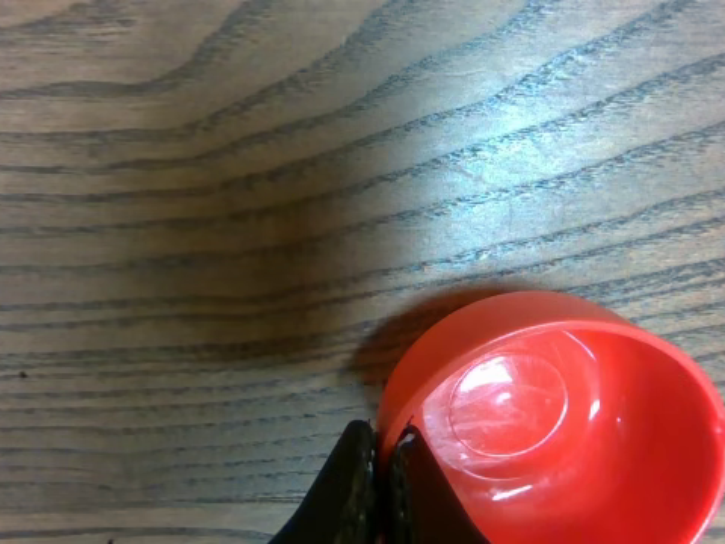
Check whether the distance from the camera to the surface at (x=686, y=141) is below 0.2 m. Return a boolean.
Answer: true
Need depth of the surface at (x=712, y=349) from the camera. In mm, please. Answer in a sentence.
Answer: The range from the camera to the surface at (x=712, y=349) is 111 mm.
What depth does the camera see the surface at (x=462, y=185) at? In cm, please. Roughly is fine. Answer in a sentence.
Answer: From the lens, the surface at (x=462, y=185) is about 11 cm away.
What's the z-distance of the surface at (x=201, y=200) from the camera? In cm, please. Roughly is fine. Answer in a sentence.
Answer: The surface at (x=201, y=200) sits 11 cm from the camera.
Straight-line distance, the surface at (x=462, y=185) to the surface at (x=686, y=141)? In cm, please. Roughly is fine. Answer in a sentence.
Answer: The estimated distance from the surface at (x=686, y=141) to the surface at (x=462, y=185) is 5 cm.
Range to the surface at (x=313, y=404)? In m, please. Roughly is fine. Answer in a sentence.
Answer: From the viewpoint of this photo, the surface at (x=313, y=404) is 0.12 m away.
